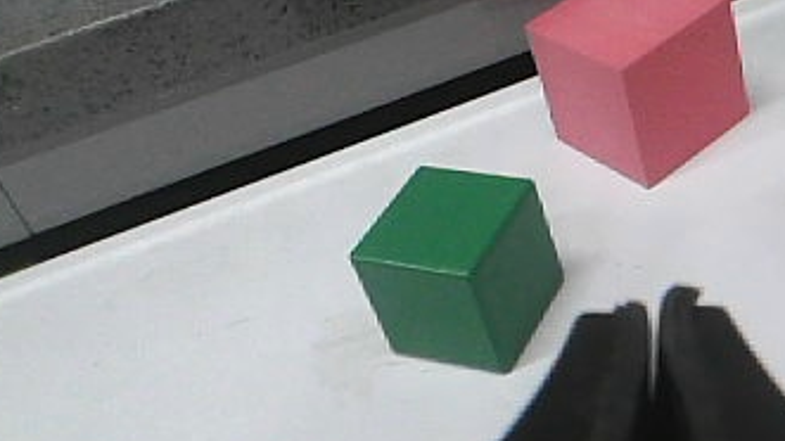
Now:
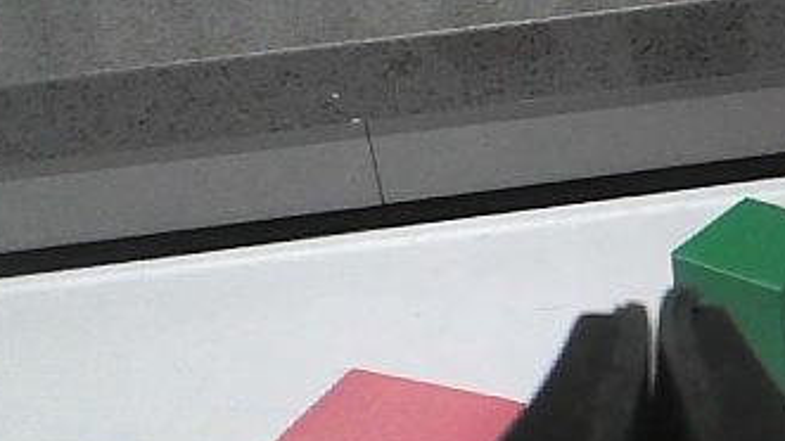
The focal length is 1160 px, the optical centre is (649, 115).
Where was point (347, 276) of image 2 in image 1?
[8, 332]
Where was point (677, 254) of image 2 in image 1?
[355, 254]
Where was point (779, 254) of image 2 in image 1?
[462, 230]
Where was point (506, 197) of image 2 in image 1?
[175, 192]
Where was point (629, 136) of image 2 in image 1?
[293, 99]
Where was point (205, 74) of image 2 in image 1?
out of view
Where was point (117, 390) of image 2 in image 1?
out of view
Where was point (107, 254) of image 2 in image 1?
out of view
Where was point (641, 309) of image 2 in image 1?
on the gripper
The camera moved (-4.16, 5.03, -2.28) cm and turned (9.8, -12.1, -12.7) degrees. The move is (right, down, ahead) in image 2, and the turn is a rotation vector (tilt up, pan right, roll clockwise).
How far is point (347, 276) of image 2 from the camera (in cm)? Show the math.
Same point in image 1: (8, 332)
Lens distortion: small
Corrected for the turn = (8, 332) rotated by (-9.8, 12.1, 12.7) degrees = (231, 400)
Parallax in y = 400 - 276 = 124 px
Pixels from centre = 400 - 115 = 285 px
Depth = (focal length × move down - pixels from centre × move ahead) / parallax = (1160 × 5.03 - 285 × (-2.28)) / 124 = (5834.8 - (-649.8)) / 124 = 6484.6 / 124 = 52.3 cm
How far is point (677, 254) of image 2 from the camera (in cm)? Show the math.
Same point in image 1: (355, 254)
Lens distortion: small
Corrected for the turn = (355, 254) rotated by (-9.8, 12.1, 12.7) degrees = (555, 410)
Parallax in y = 410 - 254 = 156 px
Pixels from centre = 410 - 115 = 295 px
Depth = (focal length × move down - pixels from centre × move ahead) / parallax = (1160 × 5.03 - 295 × (-2.28)) / 156 = (5834.8 - (-672.6)) / 156 = 6507.4 / 156 = 41.7 cm
